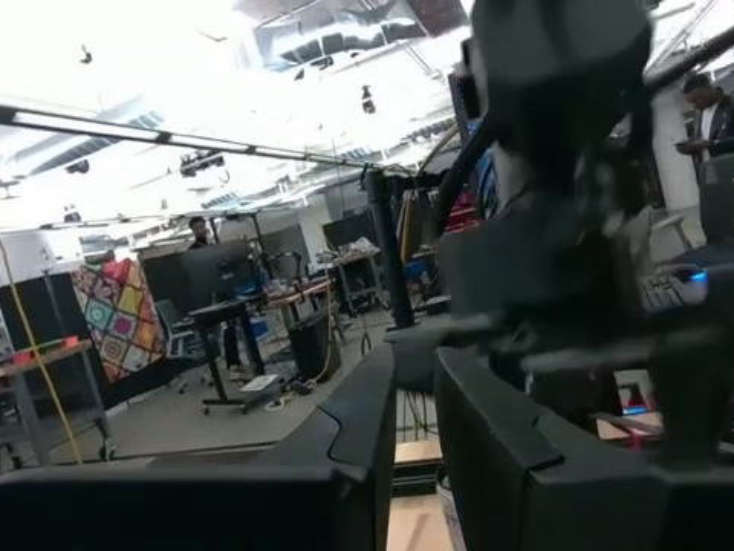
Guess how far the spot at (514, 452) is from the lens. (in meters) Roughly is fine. 0.06m
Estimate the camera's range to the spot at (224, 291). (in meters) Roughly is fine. 4.44m
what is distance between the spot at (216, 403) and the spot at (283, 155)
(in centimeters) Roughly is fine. 262cm
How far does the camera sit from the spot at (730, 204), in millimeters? 3094mm
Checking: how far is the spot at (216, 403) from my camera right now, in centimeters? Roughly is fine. 446cm
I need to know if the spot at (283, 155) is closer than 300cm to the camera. no
